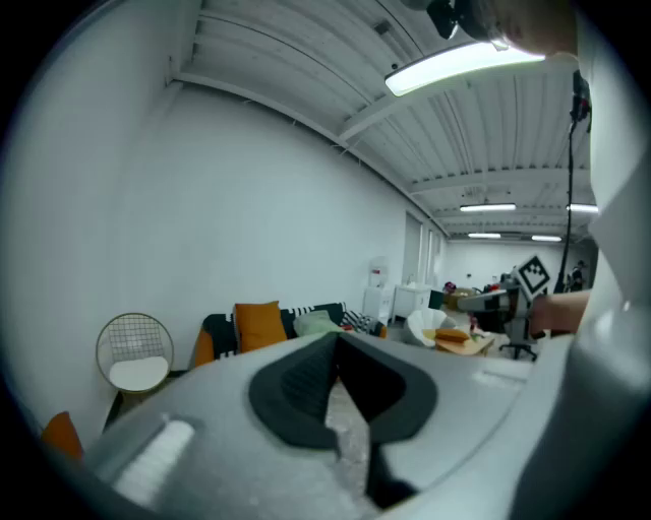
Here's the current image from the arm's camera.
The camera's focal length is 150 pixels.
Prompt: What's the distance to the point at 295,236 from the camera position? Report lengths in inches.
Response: 74.5 in.

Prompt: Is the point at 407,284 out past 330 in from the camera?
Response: No.

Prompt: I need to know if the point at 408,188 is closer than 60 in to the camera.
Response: No.

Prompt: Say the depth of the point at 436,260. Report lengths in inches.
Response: 230.9 in.

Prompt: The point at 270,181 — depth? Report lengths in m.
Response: 1.629 m.

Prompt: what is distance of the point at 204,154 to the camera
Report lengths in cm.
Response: 114.5 cm.

